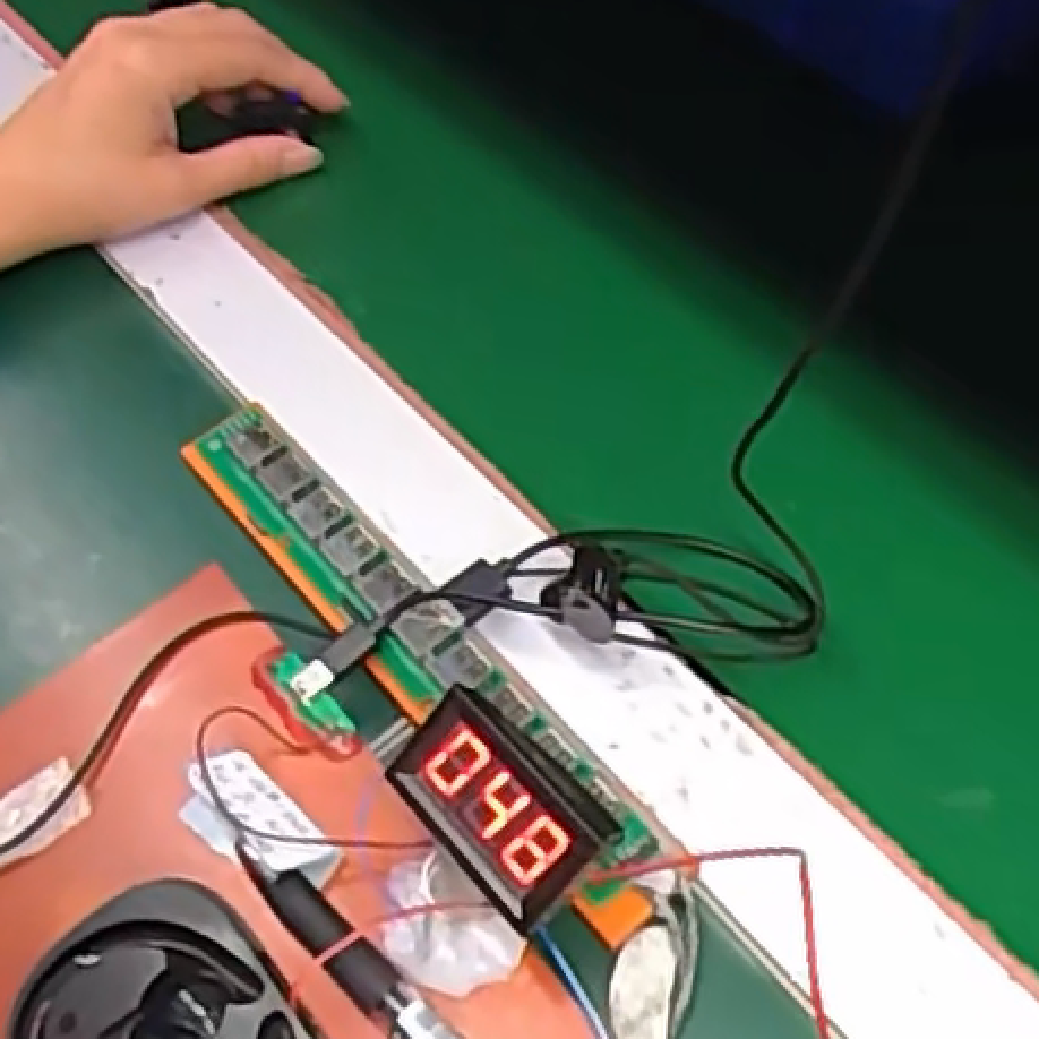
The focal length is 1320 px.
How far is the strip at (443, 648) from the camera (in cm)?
37.1
